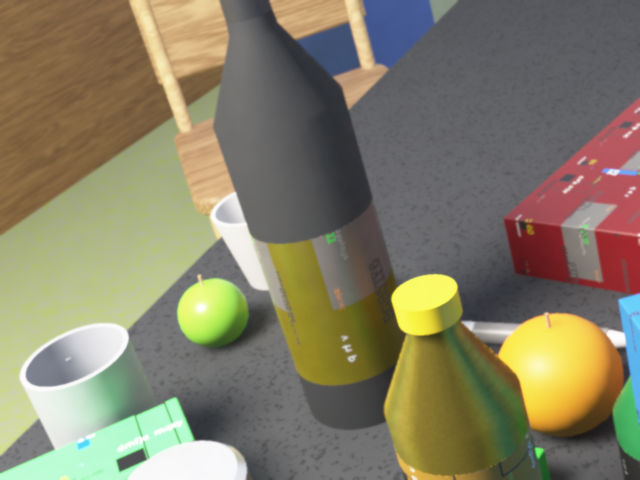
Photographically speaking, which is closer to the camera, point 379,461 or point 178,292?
point 379,461

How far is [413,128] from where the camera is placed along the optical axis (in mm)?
1190

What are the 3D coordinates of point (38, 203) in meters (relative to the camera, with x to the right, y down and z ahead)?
(-0.896, -0.116, 3.152)

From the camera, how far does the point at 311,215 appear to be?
630 millimetres

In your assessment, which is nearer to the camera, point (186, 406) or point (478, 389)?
point (478, 389)

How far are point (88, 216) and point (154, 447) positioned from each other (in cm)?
243.4

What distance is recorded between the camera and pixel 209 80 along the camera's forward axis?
3.80 meters

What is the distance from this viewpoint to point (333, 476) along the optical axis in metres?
0.67

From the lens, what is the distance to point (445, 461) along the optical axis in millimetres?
457

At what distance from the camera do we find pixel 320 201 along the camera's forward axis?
2.059ft

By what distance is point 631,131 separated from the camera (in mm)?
886

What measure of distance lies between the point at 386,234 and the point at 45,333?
1.59 m

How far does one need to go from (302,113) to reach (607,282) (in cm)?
30.7

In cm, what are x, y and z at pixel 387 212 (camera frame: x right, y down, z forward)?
(6.9, -2.8, 100.5)

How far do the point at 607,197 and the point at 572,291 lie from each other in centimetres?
8.0

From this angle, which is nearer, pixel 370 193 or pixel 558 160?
pixel 370 193

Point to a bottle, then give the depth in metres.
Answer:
(454, 395), 0.450 metres

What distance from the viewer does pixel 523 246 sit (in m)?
0.81
